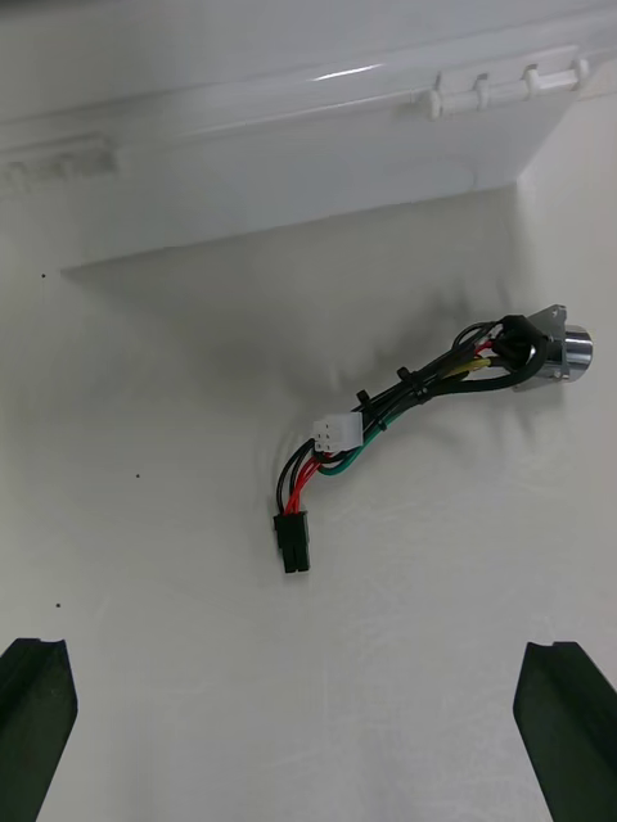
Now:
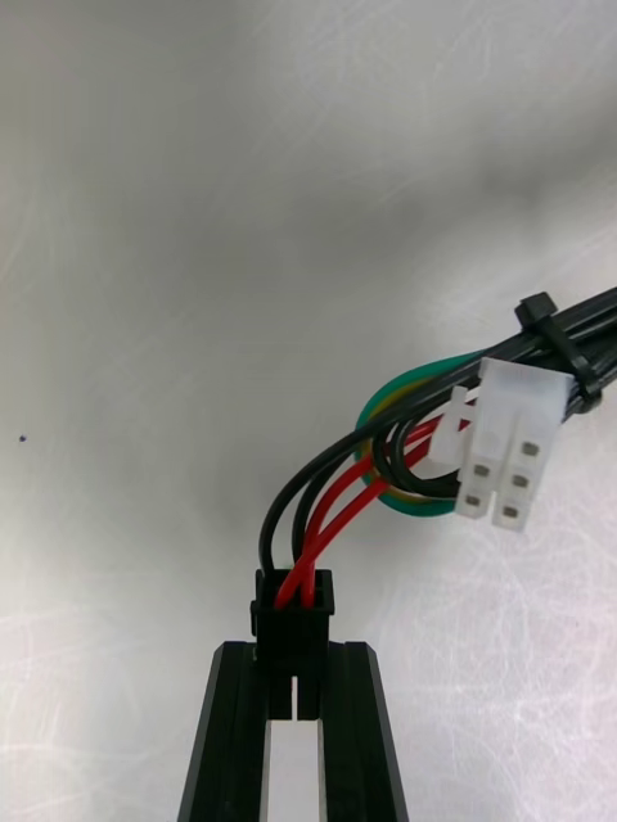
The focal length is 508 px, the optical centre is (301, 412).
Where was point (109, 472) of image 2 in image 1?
[191, 492]
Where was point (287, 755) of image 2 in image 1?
[296, 675]
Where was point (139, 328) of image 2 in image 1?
[212, 411]
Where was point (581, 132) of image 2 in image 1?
[428, 317]
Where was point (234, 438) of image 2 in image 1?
[264, 469]
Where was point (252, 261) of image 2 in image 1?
[274, 376]
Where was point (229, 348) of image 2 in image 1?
[261, 421]
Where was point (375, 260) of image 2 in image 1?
[336, 375]
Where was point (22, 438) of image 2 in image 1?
[140, 474]
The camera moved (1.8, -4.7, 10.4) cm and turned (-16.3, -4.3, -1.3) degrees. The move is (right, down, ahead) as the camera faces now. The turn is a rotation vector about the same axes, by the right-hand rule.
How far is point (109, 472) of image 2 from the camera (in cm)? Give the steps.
Same point in image 1: (191, 492)
Lens distortion: small
Without the rotation = (191, 492) rotated by (16.3, 4.3, 1.3) degrees = (231, 344)
Disparity in y = 344 - 472 = -128 px
Pixels from centre = 344 - 412 = -68 px
Depth = (focal length × move down - pixels from centre × move ahead) / disparity = (508 × (-4.7) - (-68) × 10.4) / (-128) = (-2387.6 - (-707.2)) / (-128) = -1680.4 / (-128) = 13.1 cm
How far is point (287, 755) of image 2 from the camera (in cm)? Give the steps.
Same point in image 1: (296, 675)
Lens distortion: small
Without the rotation = (296, 675) rotated by (16.3, 4.3, 1.3) degrees = (329, 512)
Disparity in y = 512 - 755 = -243 px
Pixels from centre = 512 - 412 = 100 px
Depth = (focal length × move down - pixels from centre × move ahead) / disparity = (508 × (-4.7) - 100 × 10.4) / (-243) = (-2387.6 - 1040) / (-243) = -3427.6 / (-243) = 14.1 cm
